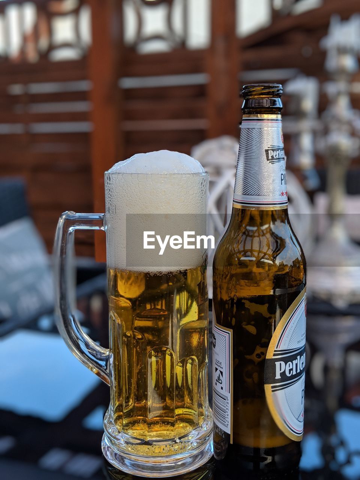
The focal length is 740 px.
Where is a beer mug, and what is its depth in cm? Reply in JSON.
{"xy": [147, 318], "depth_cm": 47.4}
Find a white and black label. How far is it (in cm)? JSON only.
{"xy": [287, 371], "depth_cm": 47.2}
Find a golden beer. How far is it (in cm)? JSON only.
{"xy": [158, 353], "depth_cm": 47.9}
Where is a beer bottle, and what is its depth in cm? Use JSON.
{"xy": [258, 306], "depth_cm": 47.8}
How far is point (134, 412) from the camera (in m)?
0.483
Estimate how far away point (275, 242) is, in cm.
49.3
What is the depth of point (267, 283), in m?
0.486
